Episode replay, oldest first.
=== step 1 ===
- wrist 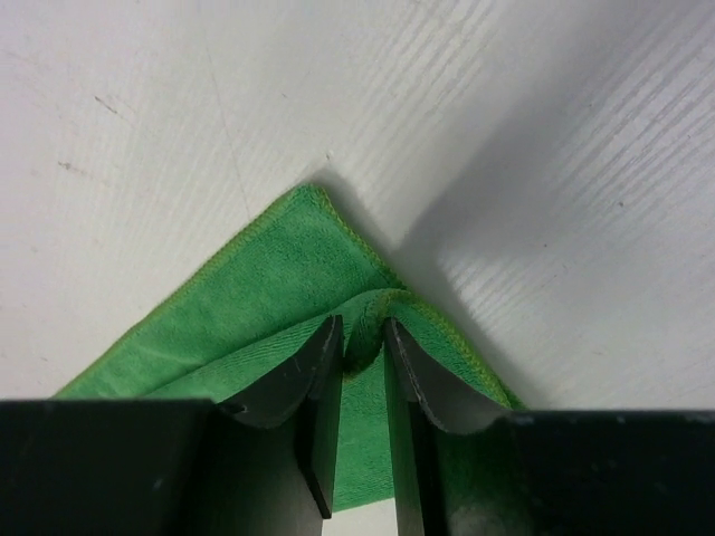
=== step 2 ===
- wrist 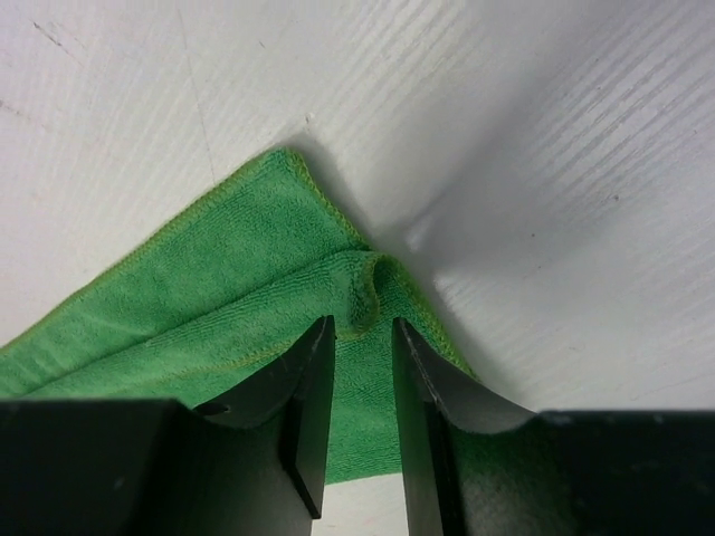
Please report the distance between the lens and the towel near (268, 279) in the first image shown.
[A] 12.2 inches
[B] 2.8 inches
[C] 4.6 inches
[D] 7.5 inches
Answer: [D] 7.5 inches
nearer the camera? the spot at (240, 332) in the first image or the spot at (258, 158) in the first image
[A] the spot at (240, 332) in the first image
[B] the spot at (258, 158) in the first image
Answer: [B] the spot at (258, 158) in the first image
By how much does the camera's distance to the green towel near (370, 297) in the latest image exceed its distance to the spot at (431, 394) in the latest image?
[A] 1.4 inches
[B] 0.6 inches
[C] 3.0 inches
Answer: [C] 3.0 inches
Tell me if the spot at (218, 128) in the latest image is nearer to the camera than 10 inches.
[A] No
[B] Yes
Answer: [B] Yes
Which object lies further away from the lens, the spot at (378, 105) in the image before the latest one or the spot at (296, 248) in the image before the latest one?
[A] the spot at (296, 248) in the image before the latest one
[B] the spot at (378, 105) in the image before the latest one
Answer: [A] the spot at (296, 248) in the image before the latest one
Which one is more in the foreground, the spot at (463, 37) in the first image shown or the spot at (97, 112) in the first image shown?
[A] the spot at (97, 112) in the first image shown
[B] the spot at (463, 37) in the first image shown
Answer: [B] the spot at (463, 37) in the first image shown
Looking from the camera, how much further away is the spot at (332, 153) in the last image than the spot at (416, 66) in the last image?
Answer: 0.8 inches
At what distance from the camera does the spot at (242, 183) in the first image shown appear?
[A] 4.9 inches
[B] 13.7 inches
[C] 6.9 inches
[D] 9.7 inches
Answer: [C] 6.9 inches
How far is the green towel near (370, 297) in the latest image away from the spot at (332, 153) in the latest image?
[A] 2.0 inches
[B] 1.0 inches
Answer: [A] 2.0 inches
